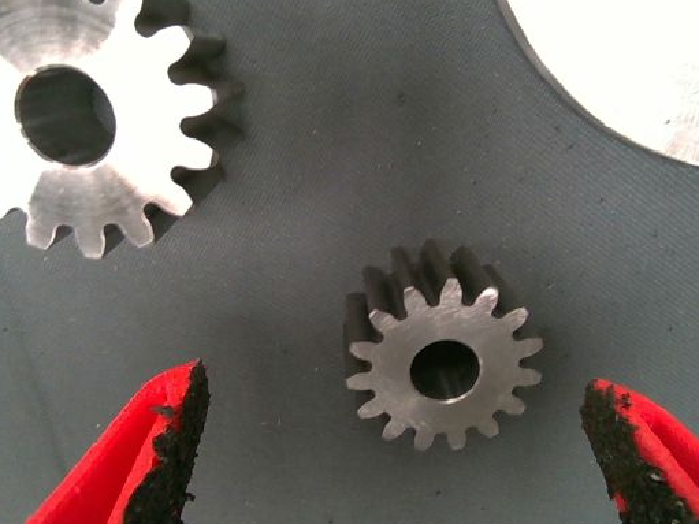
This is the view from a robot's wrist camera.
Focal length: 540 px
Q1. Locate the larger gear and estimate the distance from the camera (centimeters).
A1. x=64, y=115, 10 centimetres

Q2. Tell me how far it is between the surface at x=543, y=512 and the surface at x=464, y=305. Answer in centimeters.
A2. 9

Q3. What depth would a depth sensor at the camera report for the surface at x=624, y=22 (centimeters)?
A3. 11

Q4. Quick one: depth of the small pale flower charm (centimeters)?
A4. can't see any small pale flower charm

